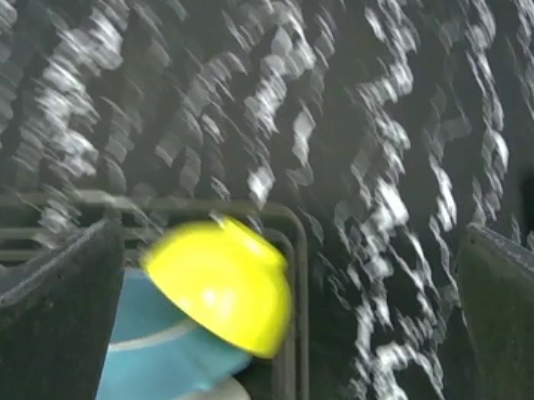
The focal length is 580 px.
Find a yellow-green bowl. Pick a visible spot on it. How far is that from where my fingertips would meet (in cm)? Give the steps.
Where the fingertips would meet: at (284, 238), depth ≈ 14.9 cm
Yellow-green bowl: at (214, 268), depth ≈ 37.9 cm
Forward = object depth − fingertip depth = 37.9 − 14.9 = 23.0 cm
Right of the fingertips ≈ -4.8 cm
Down from the fingertips ≈ 5.0 cm
Total distance = √(forward² + right² + down²) = √(23.0² + (-4.8)² + 5.0²) = 24.0 cm
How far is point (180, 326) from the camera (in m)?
0.362
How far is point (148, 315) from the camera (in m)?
0.368
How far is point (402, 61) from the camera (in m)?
0.622
